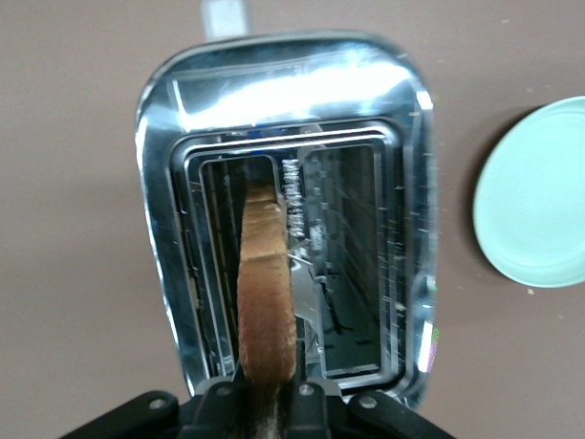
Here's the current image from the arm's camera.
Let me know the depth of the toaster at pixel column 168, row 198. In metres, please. Approx. 0.182 m.
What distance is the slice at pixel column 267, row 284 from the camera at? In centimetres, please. Approx. 12.7 cm.
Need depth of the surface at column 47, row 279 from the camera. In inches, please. Approx. 14.9 in.
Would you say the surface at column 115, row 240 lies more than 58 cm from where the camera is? No.
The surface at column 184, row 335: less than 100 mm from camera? No.
